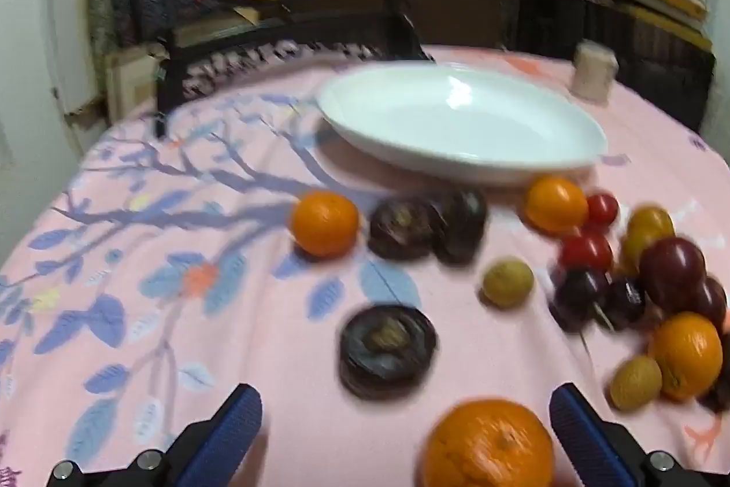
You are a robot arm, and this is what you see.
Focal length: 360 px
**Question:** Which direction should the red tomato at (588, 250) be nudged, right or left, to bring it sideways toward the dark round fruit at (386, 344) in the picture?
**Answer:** left

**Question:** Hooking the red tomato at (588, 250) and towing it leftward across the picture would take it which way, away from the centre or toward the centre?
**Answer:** toward the centre

